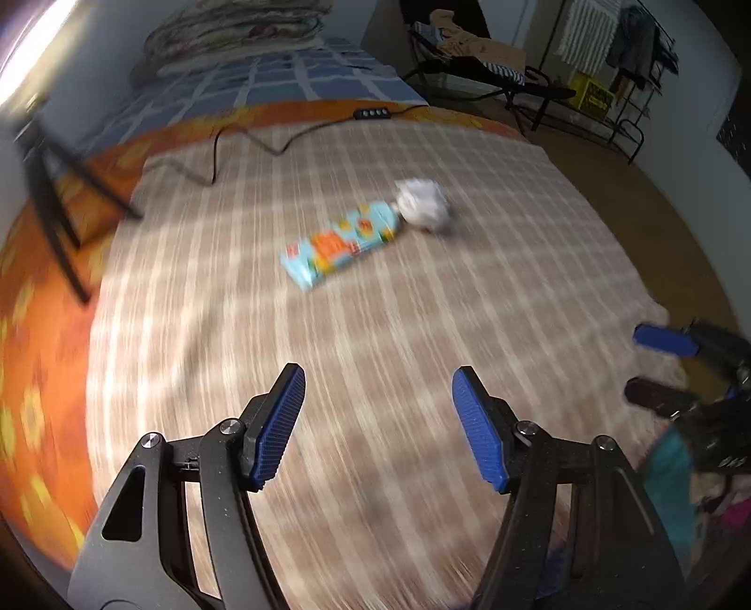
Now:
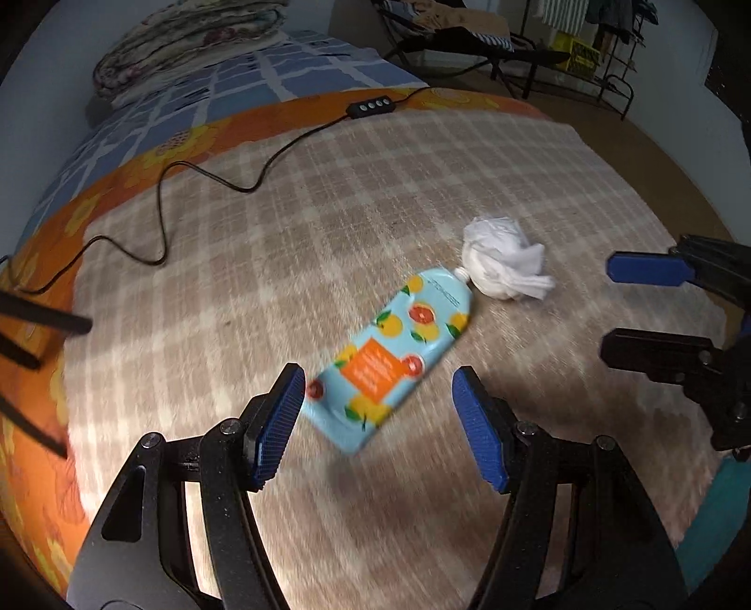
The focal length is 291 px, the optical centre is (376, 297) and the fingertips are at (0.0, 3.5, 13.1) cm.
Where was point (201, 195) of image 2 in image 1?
[242, 150]
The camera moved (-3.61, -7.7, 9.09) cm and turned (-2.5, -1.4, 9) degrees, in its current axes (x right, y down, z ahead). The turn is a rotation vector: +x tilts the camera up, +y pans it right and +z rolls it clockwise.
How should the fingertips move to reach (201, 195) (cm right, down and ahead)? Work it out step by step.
In image 1: (242, 150)
Lens distortion: too large to triangulate
Depth by eye ≈ 19.3 cm
Right of the camera ≈ -14.2 cm
Down from the camera ≈ -8.2 cm
From the fingertips = (right, down, depth) - fingertips = (-14.2, -8.2, 19.3) - (0.0, 3.5, 13.1) = (-14.2, -11.7, 6.2) cm
Between the fingers? no
